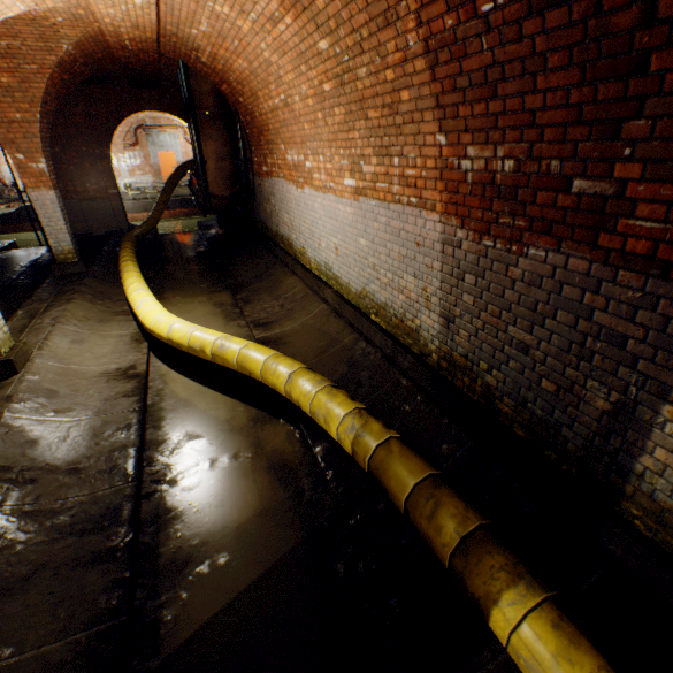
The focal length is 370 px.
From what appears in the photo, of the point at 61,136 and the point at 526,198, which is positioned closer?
the point at 526,198

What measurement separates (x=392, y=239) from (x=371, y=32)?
191cm

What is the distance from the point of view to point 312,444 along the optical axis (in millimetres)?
3943

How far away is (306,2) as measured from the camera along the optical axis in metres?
3.52

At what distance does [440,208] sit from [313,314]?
11.4 ft

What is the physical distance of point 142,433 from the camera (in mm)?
4266

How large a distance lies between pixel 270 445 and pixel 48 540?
1.96m

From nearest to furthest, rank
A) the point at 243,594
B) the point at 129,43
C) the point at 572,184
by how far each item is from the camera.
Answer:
the point at 572,184 → the point at 243,594 → the point at 129,43

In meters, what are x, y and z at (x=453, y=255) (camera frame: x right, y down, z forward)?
(1.08, -0.74, 3.32)

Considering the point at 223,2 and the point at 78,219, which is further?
the point at 78,219

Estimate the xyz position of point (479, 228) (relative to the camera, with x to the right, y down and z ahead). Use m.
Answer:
(1.17, -0.88, 2.94)

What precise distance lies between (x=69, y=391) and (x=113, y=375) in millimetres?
575

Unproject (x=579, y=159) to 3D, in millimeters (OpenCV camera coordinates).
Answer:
(1401, -1020, 2057)

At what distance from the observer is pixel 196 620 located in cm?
266

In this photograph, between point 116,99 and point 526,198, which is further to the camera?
point 116,99

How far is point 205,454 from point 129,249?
7823 millimetres

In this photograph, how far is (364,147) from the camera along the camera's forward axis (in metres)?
4.28

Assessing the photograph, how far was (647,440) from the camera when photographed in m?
2.11

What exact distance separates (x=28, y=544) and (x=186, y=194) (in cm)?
2628

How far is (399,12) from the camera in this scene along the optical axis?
272cm

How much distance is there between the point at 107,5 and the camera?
4.97 m

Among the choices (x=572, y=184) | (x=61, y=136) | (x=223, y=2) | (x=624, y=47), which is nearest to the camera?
(x=624, y=47)

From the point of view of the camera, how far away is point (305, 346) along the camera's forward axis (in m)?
5.73
